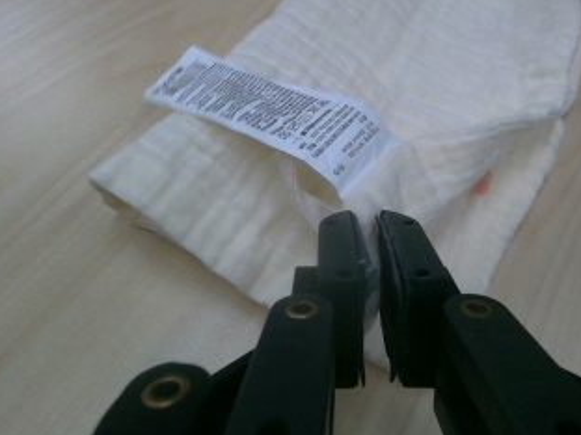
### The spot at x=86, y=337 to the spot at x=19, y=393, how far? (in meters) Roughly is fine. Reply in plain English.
The estimated distance from the spot at x=19, y=393 to the spot at x=86, y=337 is 0.02 meters.

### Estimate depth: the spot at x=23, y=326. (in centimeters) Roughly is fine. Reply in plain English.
From where the picture was taken, the spot at x=23, y=326 is about 13 centimeters away.

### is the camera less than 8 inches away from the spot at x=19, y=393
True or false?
True.

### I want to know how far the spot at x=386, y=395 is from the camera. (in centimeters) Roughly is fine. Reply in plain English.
The estimated depth of the spot at x=386, y=395 from the camera is 12 centimeters.

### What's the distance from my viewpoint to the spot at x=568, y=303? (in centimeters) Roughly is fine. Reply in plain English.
The distance between the lens and the spot at x=568, y=303 is 14 centimeters.

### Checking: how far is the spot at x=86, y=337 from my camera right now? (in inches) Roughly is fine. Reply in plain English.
The spot at x=86, y=337 is at a depth of 5 inches.

